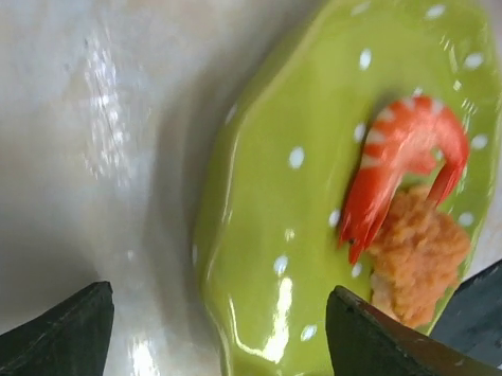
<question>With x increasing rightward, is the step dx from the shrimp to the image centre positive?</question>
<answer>no</answer>
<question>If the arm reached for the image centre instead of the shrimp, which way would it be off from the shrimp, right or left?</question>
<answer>left</answer>
